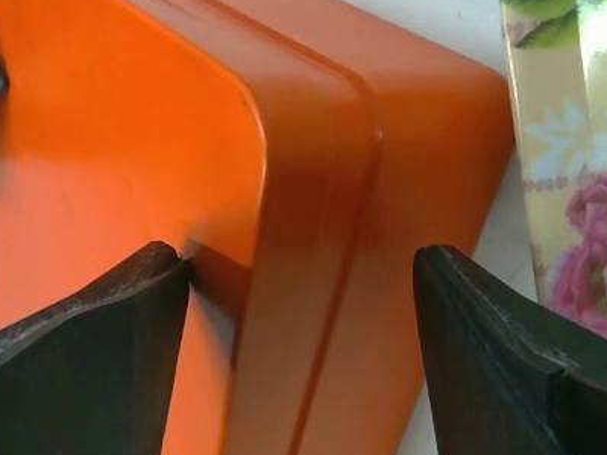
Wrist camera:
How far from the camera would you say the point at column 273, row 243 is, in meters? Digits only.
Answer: 0.127
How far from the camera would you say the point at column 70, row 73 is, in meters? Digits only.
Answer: 0.189
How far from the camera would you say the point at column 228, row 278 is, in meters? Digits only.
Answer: 0.135
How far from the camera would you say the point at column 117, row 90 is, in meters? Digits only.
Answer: 0.164
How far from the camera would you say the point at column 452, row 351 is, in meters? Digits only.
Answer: 0.113
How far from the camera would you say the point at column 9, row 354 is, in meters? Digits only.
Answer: 0.083
